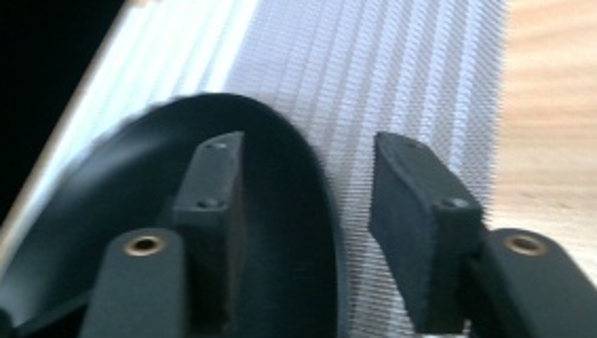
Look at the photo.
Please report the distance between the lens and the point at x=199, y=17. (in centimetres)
about 34.1 cm

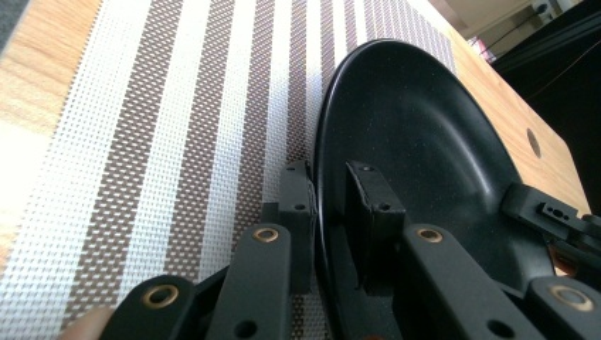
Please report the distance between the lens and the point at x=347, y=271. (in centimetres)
about 9.7 cm

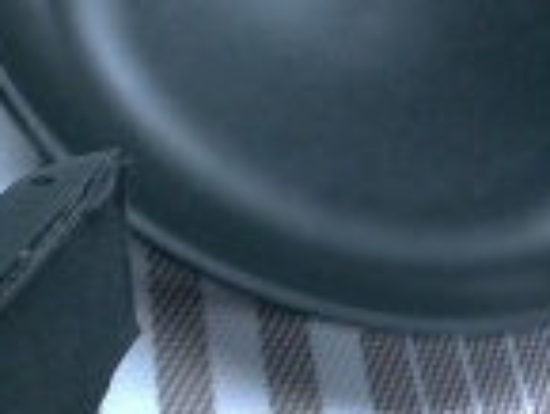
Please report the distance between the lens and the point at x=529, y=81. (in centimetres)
about 23.1 cm

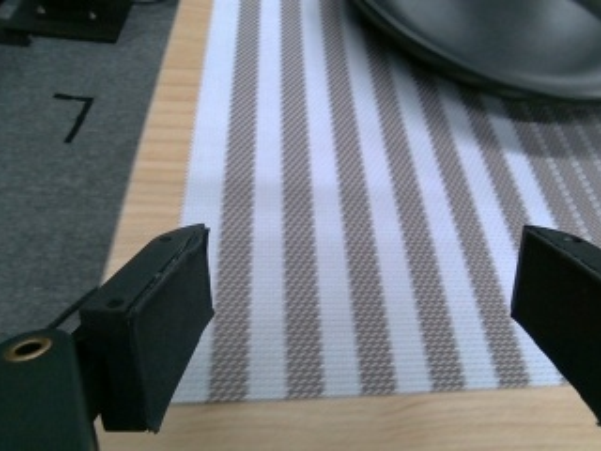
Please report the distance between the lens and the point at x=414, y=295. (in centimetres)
about 14.1 cm

